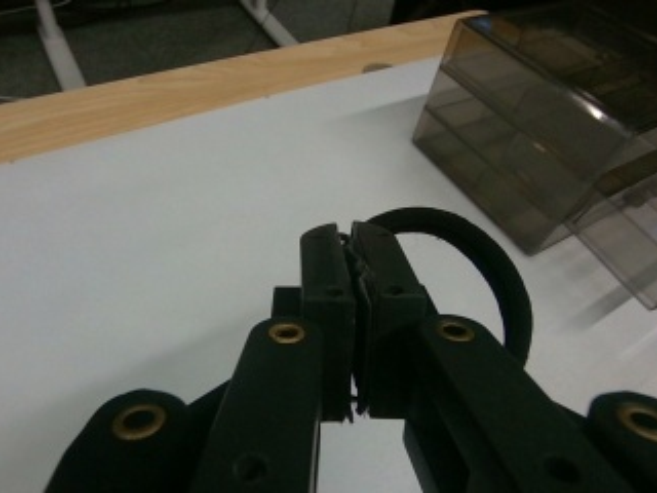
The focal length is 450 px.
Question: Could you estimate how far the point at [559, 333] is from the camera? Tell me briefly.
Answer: The estimated depth of the point at [559, 333] from the camera is 284 mm.

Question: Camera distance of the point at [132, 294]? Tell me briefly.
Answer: The point at [132, 294] has a depth from the camera of 248 mm.

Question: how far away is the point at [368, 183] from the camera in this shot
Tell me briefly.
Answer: In camera coordinates, the point at [368, 183] has a depth of 337 mm.

